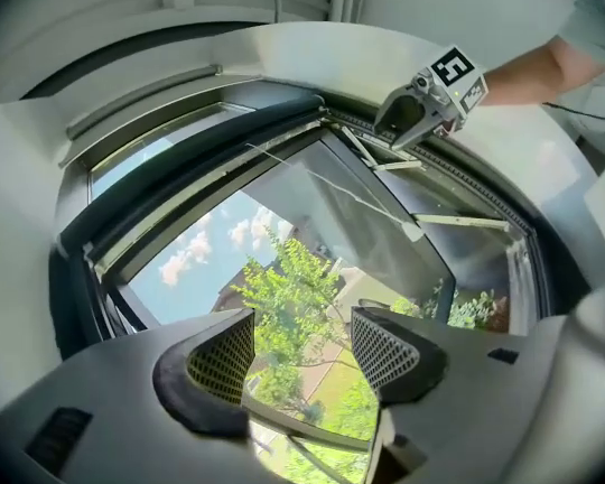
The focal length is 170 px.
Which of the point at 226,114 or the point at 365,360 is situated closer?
the point at 365,360

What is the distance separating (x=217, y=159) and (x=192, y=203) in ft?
0.32

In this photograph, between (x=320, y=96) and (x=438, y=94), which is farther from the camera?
(x=320, y=96)

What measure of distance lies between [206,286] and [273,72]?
0.75 m

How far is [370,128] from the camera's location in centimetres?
39.2

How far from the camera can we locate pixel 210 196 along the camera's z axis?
30.9 cm

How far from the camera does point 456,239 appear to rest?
465 millimetres

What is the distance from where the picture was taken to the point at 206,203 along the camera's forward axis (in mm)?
312

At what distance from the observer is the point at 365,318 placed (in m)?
0.10

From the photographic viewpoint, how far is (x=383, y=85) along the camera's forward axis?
12.97 inches

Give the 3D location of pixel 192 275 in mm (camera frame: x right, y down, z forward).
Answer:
(-210, 66, 293)

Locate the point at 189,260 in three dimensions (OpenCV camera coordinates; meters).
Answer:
(-0.218, 0.039, 0.298)

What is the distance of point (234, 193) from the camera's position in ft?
1.17

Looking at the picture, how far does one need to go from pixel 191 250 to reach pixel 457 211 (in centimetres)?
70.5

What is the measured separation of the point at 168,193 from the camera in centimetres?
24.1

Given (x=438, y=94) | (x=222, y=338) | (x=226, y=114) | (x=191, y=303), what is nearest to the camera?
(x=222, y=338)

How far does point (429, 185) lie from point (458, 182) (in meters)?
0.09

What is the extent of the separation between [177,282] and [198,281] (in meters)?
0.04

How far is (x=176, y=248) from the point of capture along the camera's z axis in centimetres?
29.0

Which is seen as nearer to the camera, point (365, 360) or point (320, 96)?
point (365, 360)

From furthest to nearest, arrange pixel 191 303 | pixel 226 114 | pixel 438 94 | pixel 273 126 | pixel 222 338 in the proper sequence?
pixel 226 114 → pixel 273 126 → pixel 191 303 → pixel 438 94 → pixel 222 338

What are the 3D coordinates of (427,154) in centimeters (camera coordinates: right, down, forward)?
(32.4, -22.3, 34.4)

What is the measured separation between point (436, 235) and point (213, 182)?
691mm
